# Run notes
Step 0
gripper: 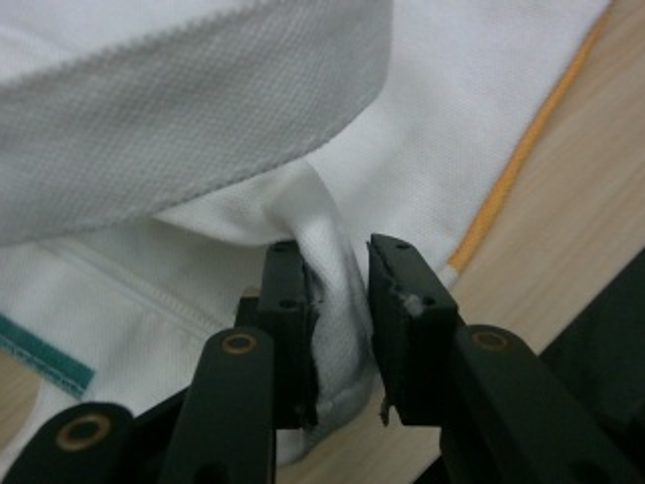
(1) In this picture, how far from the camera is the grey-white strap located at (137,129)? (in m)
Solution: about 0.072 meters
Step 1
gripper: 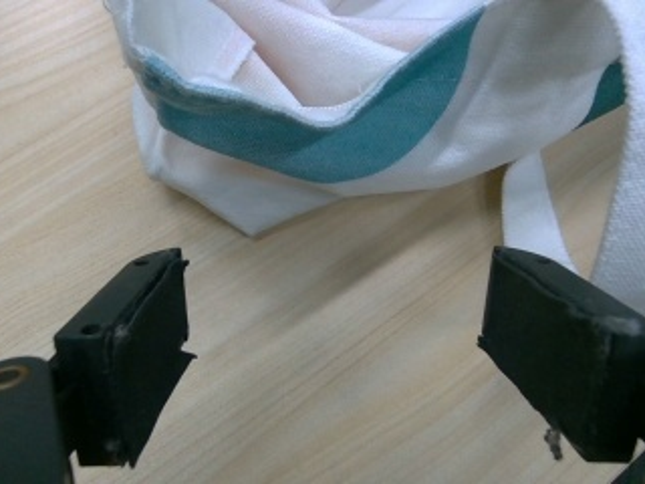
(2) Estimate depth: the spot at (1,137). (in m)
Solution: about 0.189 meters
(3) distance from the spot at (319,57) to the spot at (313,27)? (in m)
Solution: about 0.009 meters
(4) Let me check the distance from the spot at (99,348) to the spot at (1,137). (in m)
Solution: about 0.179 meters
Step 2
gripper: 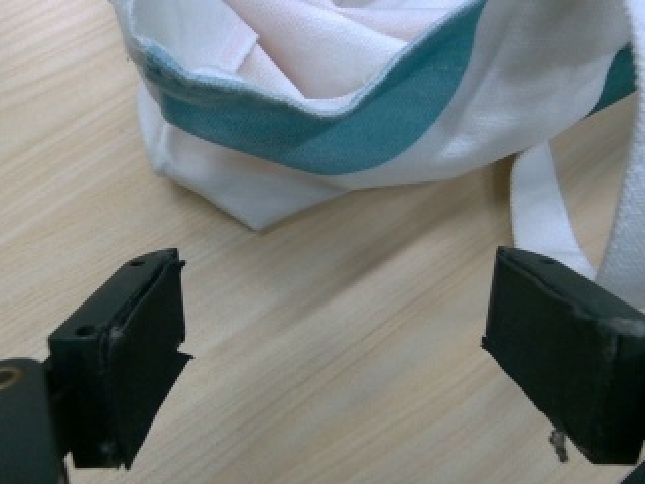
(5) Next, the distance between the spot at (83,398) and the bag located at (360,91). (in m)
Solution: about 0.088 meters
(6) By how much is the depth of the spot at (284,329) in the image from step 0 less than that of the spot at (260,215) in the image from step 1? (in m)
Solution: 0.093 meters
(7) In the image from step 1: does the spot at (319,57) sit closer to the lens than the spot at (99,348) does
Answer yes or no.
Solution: no
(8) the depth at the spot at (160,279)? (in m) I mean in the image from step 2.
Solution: about 0.087 meters
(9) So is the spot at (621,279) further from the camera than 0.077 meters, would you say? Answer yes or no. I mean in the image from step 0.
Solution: yes
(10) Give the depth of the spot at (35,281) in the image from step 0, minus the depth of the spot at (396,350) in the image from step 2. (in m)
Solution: -0.032 meters
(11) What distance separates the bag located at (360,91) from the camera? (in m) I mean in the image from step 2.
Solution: about 0.108 meters
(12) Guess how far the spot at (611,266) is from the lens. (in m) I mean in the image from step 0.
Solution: about 0.159 meters
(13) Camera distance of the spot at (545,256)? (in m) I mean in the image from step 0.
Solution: about 0.156 meters
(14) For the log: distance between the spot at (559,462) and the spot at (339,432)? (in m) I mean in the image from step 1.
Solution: about 0.077 meters
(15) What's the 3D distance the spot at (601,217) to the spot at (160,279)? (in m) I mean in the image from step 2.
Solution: about 0.174 meters
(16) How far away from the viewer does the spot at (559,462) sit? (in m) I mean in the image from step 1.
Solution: about 0.155 meters
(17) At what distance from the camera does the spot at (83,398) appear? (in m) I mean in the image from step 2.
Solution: about 0.066 meters
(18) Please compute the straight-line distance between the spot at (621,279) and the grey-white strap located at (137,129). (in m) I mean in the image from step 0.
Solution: about 0.169 meters
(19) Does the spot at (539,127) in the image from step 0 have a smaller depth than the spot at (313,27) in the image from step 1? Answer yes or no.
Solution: no
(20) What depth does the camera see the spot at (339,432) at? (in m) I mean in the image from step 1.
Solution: about 0.154 meters
